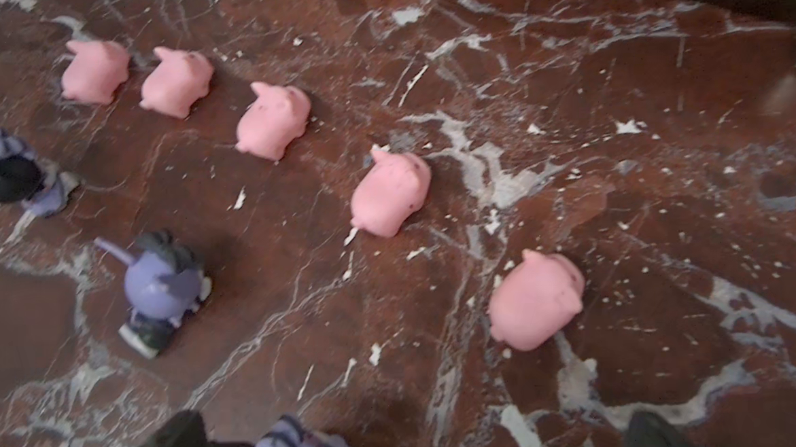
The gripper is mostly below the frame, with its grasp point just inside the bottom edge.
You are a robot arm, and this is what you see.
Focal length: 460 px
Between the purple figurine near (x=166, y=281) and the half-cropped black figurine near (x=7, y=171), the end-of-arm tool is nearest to the purple figurine.
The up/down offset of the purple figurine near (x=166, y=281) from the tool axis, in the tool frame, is 5.1 cm down.
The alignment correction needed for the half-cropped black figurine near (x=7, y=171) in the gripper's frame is 22.6 cm to the left and 2.6 cm down.
